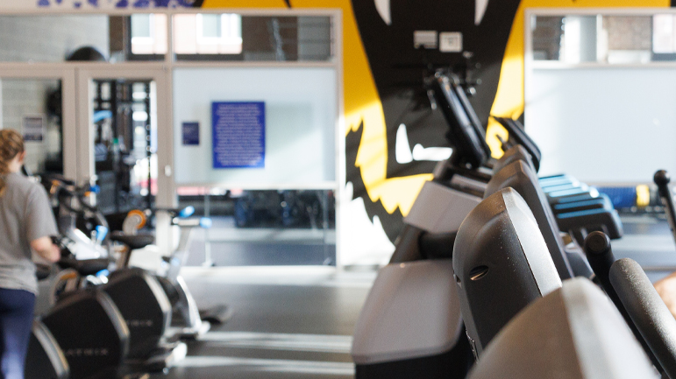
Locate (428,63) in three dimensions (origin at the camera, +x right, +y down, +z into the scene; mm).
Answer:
(769, -1071, 8215)

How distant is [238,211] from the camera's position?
894cm

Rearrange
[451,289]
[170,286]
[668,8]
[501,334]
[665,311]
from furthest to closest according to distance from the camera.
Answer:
1. [668,8]
2. [170,286]
3. [451,289]
4. [665,311]
5. [501,334]

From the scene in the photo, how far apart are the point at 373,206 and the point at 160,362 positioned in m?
3.22

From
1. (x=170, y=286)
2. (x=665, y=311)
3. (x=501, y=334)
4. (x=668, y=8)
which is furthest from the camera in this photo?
(x=668, y=8)

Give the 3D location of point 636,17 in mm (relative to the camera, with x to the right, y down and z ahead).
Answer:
(2523, -1464, 7921)

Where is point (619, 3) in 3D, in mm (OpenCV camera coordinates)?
(2375, -1581, 7916)

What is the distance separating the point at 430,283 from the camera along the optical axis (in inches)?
150

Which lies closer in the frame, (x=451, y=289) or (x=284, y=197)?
(x=451, y=289)

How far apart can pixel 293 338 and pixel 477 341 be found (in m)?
5.17

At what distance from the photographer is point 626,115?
801 cm

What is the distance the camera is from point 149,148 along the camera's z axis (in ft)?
28.7

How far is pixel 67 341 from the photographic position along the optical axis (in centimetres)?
503

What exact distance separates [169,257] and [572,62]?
3.75m

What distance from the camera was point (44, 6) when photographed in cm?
865

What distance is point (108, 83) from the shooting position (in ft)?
28.7

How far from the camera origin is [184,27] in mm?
8516

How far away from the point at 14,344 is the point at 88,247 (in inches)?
28.0

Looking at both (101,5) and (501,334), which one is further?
(101,5)

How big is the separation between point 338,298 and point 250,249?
1578 mm

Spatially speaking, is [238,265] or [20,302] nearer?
[20,302]

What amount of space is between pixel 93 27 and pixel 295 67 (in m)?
1.75

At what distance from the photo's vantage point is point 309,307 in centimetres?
716
